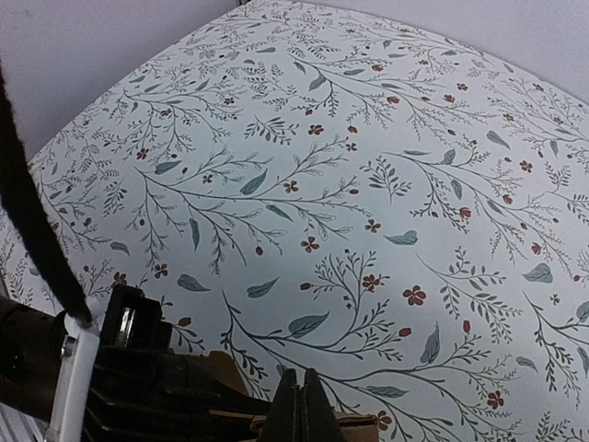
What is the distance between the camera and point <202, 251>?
Around 26.4 cm.
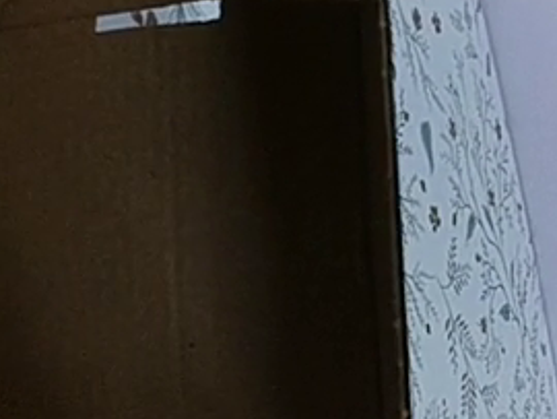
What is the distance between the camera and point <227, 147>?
Around 13.9 cm.
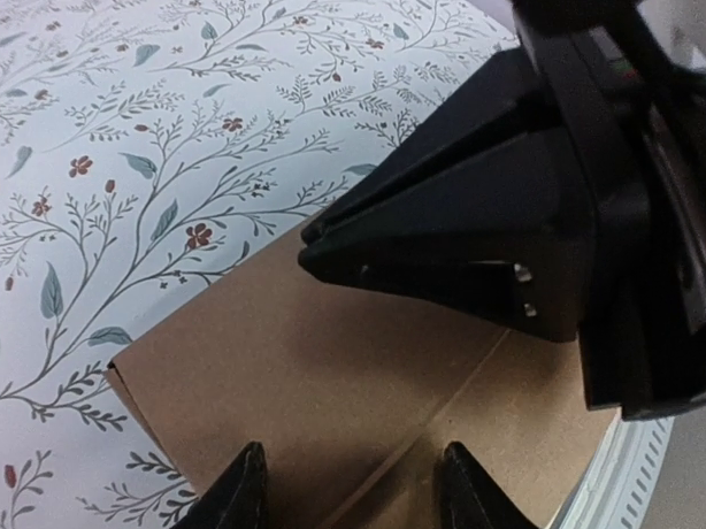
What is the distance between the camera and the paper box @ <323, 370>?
Around 12.0 cm.
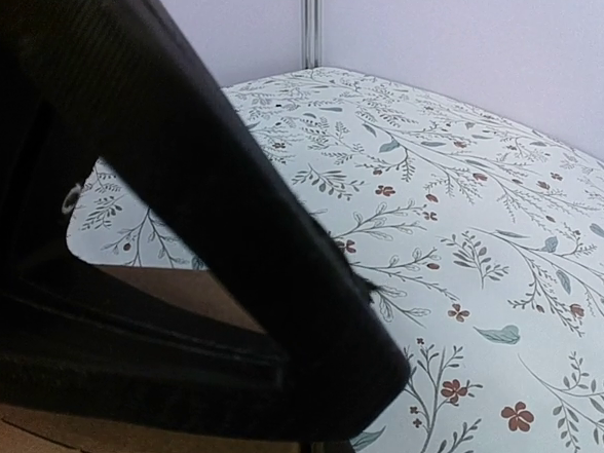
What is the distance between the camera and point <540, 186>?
Around 29.1 cm.
